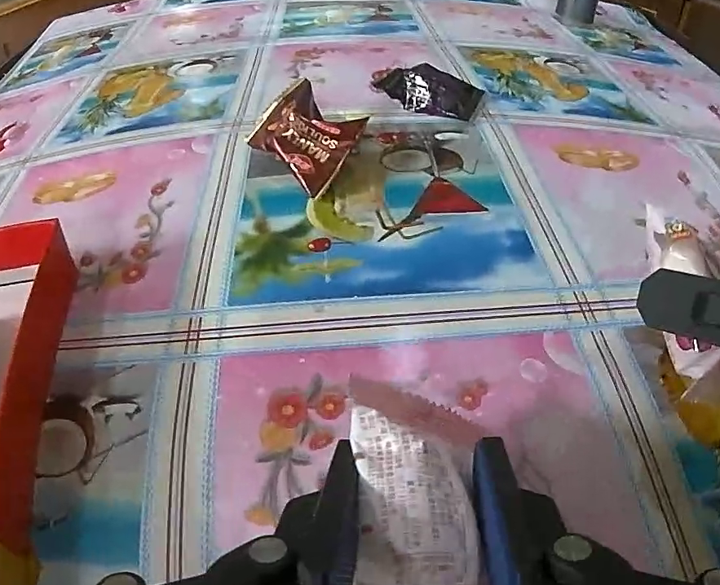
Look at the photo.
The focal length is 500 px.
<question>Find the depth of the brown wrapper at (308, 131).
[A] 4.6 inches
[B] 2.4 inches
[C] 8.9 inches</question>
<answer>C</answer>
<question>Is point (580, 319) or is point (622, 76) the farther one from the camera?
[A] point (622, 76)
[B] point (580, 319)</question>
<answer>A</answer>
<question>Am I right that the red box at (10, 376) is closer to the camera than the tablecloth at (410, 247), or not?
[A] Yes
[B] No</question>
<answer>A</answer>
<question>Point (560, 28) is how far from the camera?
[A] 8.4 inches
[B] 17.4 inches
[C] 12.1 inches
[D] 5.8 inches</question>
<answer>B</answer>
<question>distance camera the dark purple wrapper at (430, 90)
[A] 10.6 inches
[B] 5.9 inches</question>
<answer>A</answer>
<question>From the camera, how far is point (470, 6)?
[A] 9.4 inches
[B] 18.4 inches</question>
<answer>B</answer>
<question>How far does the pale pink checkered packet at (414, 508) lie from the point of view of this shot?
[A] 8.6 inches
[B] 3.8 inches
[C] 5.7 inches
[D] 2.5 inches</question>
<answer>B</answer>
